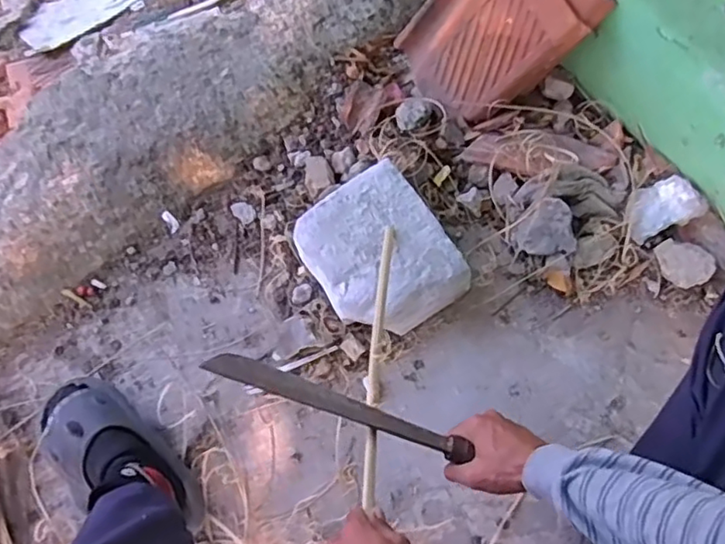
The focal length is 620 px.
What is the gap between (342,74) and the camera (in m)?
1.085

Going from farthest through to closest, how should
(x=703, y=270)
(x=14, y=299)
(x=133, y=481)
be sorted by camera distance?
(x=14, y=299) > (x=703, y=270) > (x=133, y=481)

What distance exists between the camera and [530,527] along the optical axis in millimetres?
837

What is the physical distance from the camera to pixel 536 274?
960 mm

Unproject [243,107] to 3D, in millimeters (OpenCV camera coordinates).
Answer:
(-198, -278, 1065)

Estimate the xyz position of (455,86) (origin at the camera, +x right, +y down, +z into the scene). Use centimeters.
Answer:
(16.0, -31.5, 104.0)

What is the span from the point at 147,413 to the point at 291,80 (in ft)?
1.946

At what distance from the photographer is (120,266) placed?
1.053 meters

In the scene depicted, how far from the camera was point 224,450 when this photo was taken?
93.0cm

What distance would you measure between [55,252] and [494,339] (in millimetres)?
707

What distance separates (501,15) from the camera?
929 mm

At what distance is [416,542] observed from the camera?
0.859 meters

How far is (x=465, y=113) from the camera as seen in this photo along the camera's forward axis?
104.8 centimetres

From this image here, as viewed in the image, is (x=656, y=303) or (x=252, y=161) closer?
(x=656, y=303)

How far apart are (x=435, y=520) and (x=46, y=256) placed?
723 millimetres

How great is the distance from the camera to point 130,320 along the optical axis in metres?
1.030

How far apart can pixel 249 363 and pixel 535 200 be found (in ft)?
1.698

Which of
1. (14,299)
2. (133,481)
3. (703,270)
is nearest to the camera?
(133,481)

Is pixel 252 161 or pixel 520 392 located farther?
pixel 252 161

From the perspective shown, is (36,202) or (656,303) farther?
(36,202)

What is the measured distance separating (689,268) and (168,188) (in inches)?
33.10

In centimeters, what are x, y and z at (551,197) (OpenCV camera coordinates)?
(29.2, -11.4, 92.8)

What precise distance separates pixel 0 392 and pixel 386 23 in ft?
2.879
